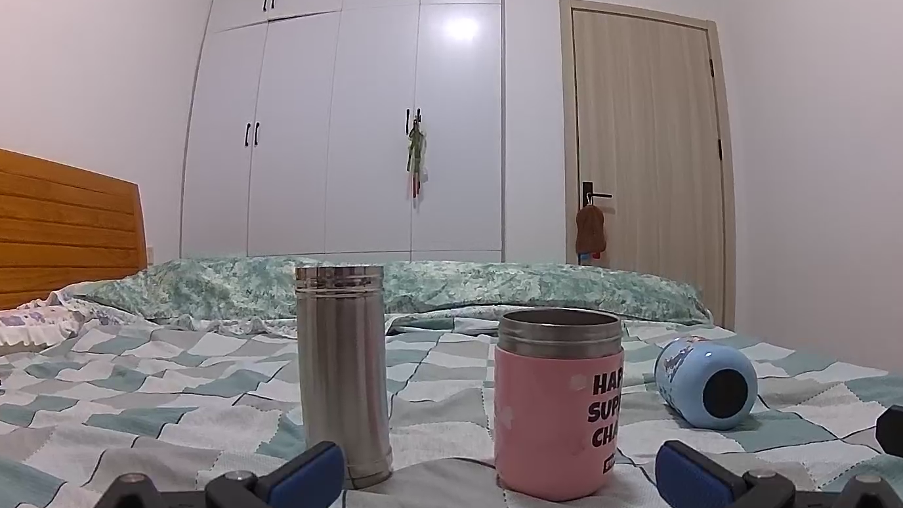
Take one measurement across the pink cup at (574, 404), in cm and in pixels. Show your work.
Physical span ≈ 7.7 cm
Endpoints: (493, 404), (620, 404)
Span in pixels = 620 − 493 = 127 px
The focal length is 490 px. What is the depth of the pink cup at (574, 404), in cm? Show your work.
Distance from the camera = focal length × physical span / span in pixels = 490 × 7.7 / 127 = 29.7 cm
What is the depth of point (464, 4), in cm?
213.0
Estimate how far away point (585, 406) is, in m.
0.274
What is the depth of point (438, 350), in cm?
83.8
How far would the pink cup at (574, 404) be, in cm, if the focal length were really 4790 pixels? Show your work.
Distance from the camera = focal length × physical span / span in pixels = 4790 × 7.7 / 127 = 290.4 cm
